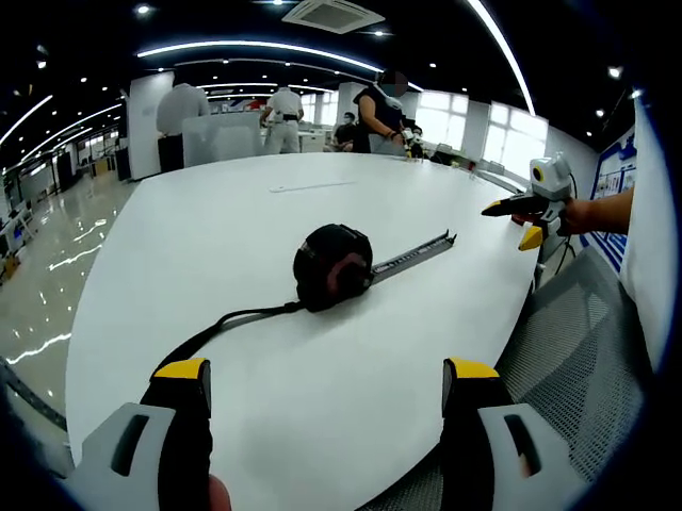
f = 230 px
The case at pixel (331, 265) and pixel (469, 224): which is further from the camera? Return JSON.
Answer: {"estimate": "pixel (469, 224)"}
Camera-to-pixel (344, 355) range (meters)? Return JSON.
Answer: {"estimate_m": 0.199}
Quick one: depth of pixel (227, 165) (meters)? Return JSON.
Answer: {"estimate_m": 0.844}
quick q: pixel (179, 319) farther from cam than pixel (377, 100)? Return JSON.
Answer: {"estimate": false}
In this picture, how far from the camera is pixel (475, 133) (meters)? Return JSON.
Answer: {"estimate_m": 4.217}
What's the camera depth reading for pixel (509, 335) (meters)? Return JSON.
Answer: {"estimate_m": 0.222}
